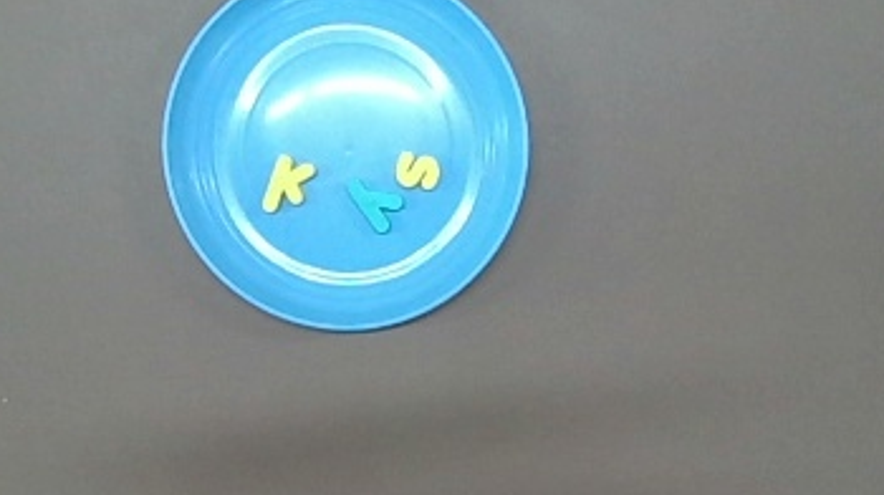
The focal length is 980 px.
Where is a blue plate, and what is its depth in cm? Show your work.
Position in the image: (344, 135)
Opposite edges: (206, 25), (484, 263)
Size in the image = sqrt((484 - 206)^2 + (263 - 25)^2) = 366 px
Actual size: about 19.8 cm
Depth = focal length * actual size / size in the image = 980 * 19.8 / 366 = 53.0 cm
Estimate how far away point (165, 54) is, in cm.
54.4
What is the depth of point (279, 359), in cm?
56.7
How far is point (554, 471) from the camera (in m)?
0.577
